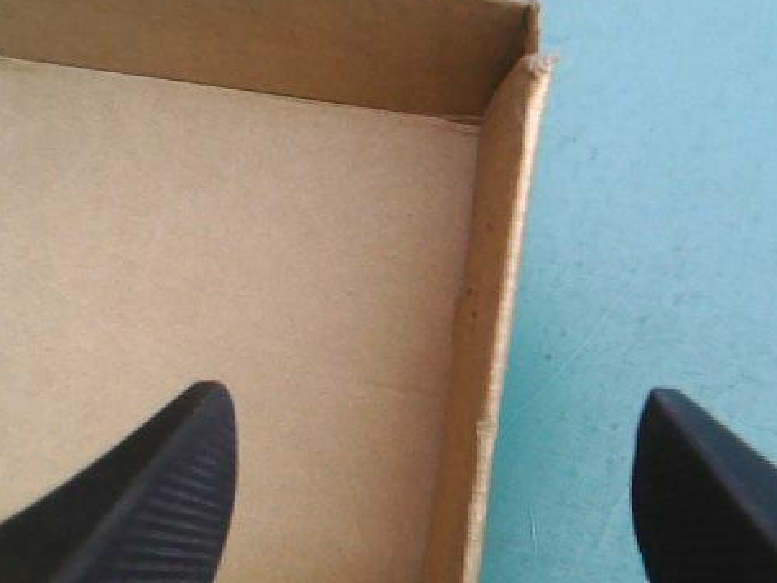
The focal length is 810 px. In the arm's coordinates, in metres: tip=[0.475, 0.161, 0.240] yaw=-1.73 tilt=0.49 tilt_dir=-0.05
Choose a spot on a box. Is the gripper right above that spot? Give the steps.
Box: pixel (191, 163)
Going straight down, the gripper lands at: (453, 384)
Error right in the image ≈ -0.091 m
Error up in the image ≈ 0.074 m
Image right, in the arm's axes = (cos(yaw), sin(yaw)) = (cos(-1.73), sin(-1.73)) = (-0.159, -0.987)
Image up, in the arm's axes = (-sin(yaw), cos(yaw)) = (0.987, -0.159)
Move = error right × image right + error up × image up = -0.091 × (-0.159, -0.987) + 0.074 × (0.987, -0.159) = (0.088, 0.078) m
Goal = tip + move = (0.475, 0.161) + (0.088, 0.078) = (0.563, 0.239) m
Length of the move = √(0.088² + 0.078²) = 0.118 m
Lined up (within 0.02 m)? 0.118 ≥ 0.02, so no
